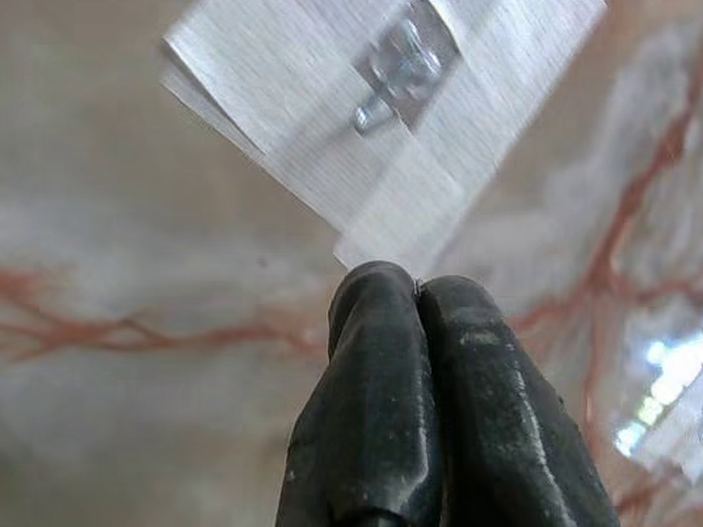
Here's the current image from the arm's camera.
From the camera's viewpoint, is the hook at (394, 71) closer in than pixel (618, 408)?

yes

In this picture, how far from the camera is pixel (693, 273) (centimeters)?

22.9 centimeters

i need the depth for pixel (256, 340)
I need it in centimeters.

14.5 centimeters

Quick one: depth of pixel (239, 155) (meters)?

0.123 meters

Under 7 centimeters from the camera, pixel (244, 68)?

no

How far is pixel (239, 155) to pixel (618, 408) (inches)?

8.8 inches

